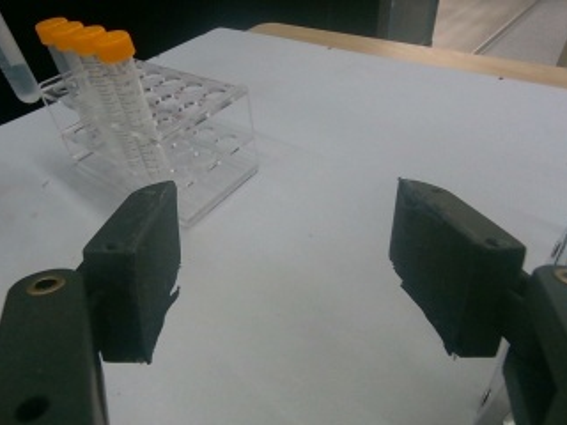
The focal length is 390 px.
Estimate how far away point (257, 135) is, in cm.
35.2
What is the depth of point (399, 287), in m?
0.22
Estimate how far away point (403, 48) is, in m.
0.51
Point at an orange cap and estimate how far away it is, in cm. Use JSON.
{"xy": [114, 46], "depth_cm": 21.2}
